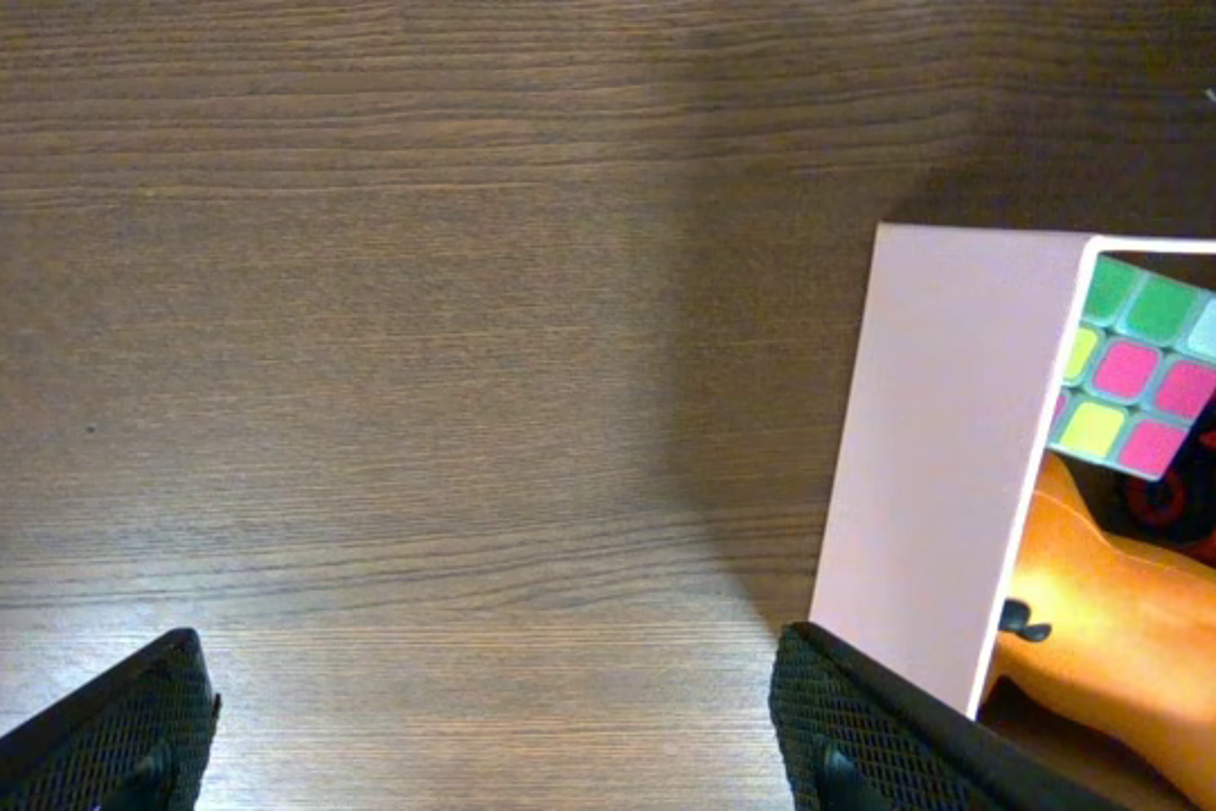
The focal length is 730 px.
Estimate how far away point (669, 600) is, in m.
0.30
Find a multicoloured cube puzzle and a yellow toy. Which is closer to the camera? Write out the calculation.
Multicoloured cube puzzle: pixel (1140, 372), depth ≈ 21.3 cm
Yellow toy: pixel (1115, 665), depth ≈ 23.6 cm
Compare the depths: 21.3 < 23.6
Answer: multicoloured cube puzzle
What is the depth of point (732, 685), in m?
0.31
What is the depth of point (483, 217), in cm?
26.5
